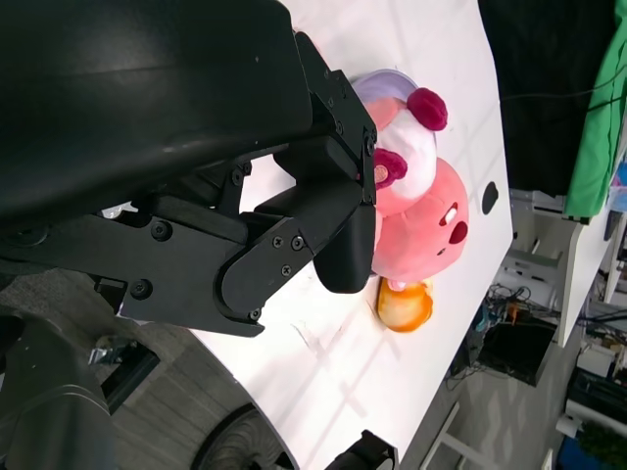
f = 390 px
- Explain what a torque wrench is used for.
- A torque wrench is used to tighten a bolt or nut to a specific torque.
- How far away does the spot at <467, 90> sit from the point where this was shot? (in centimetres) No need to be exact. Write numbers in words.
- Fifty-four centimetres.
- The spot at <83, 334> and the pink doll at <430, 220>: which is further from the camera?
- The spot at <83, 334>.
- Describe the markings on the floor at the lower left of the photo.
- Grey wood-plank lines
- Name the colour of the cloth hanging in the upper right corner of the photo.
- The cloth is green.
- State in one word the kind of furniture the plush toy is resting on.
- Table
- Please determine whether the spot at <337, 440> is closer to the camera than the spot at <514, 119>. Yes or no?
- Yes.
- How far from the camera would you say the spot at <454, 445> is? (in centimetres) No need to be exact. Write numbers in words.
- Two hundred fifty-seven centimetres.
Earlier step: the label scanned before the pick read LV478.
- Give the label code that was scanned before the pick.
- The code was LV478.
